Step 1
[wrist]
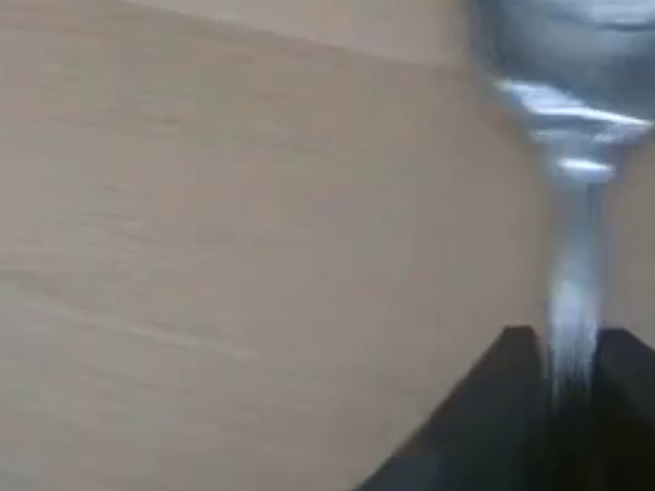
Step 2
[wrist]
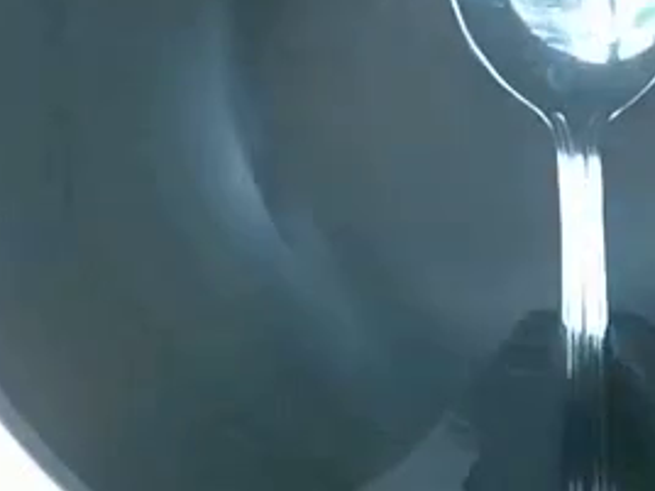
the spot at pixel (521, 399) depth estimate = 7.8 cm
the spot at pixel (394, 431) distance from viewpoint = 13.0 cm
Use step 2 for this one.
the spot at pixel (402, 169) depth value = 14.1 cm
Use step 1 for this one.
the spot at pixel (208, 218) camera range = 12.5 cm
